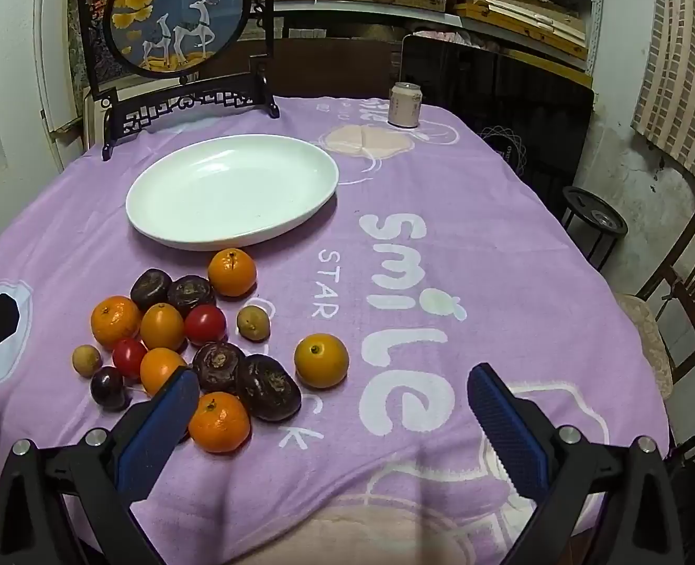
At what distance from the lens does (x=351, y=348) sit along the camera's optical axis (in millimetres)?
234

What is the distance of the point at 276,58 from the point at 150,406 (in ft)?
4.525

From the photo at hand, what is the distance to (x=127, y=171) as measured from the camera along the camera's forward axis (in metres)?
0.401

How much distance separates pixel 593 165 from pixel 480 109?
0.704 m

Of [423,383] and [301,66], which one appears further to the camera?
[301,66]

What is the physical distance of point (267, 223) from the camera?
1.064 ft

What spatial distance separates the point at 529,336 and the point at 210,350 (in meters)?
0.252

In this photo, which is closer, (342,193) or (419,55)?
(342,193)

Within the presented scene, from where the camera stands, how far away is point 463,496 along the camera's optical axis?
151mm

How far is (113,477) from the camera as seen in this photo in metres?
0.048

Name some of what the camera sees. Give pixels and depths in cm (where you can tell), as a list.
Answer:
- pale drink can (404, 104): 56.3 cm
- white oval plate (231, 191): 37.0 cm
- black stand (177, 12)

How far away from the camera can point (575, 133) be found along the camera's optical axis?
114.4cm

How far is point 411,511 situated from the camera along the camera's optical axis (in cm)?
14.6

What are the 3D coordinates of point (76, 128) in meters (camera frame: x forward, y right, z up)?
(1.029, -1.338, 0.760)

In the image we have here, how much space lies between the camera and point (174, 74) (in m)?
0.491

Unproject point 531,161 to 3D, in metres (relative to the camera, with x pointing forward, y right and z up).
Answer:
(1.264, 0.871, 0.561)

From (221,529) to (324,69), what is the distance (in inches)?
54.57
